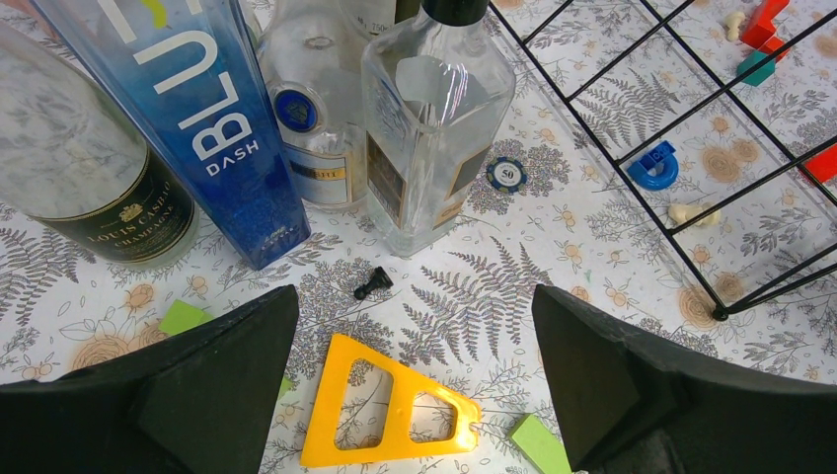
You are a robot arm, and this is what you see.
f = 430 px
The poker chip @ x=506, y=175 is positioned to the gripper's right.
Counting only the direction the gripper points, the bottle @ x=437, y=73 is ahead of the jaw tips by 0.104 m.
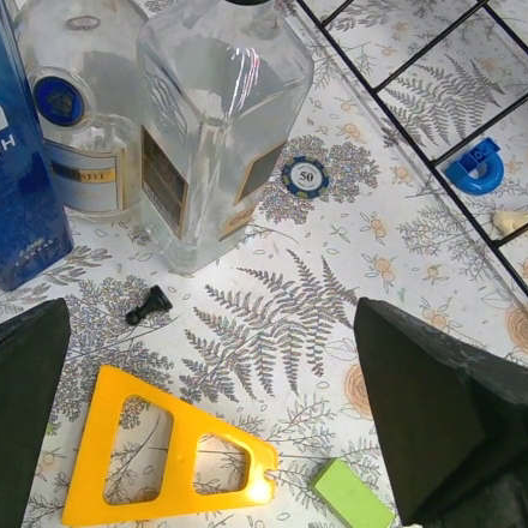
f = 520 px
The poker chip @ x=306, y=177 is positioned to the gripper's right.
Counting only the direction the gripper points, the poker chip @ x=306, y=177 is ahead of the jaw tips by 0.241 m.
